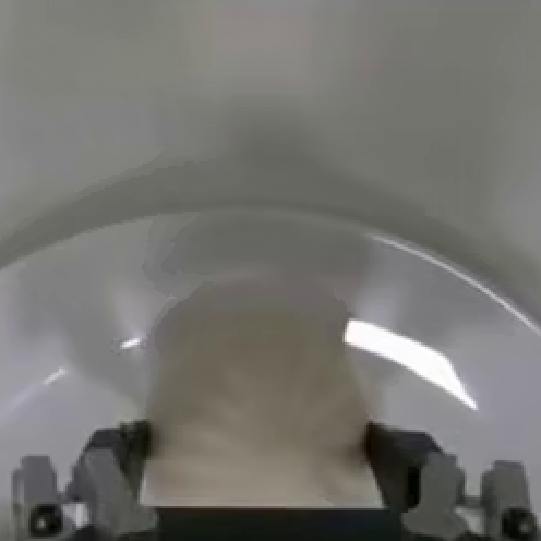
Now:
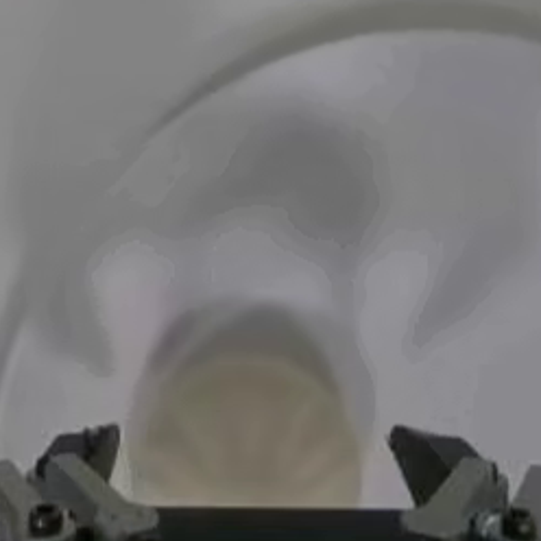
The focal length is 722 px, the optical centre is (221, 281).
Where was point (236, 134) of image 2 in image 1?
[4, 318]
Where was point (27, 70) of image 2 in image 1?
out of view
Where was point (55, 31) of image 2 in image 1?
out of view
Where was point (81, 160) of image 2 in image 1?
out of view
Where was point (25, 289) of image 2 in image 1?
out of view
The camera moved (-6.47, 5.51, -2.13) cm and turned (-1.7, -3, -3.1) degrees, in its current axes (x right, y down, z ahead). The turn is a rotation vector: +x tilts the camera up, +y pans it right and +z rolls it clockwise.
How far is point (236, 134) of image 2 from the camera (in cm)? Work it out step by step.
In image 1: (4, 318)
Lens distortion: small
Corrected for the turn = (4, 318) rotated by (1.7, 3, 3.1) degrees = (44, 286)
Shift in x = 44 - 236 = -192 px
Pixels from centre = 44 - 221 = -177 px
Depth = (focal length × move right - pixels from centre × move ahead) / shift = (722 × (-6.47) - (-177) × (-2.13)) / (-192) = (-4671.34 - 377.01) / (-192) = -5048.35 / (-192) = 26.3 cm
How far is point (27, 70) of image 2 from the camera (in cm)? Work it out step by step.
In image 1: out of view, so can't triangulate
Depth by eye ≈ 25.8 cm
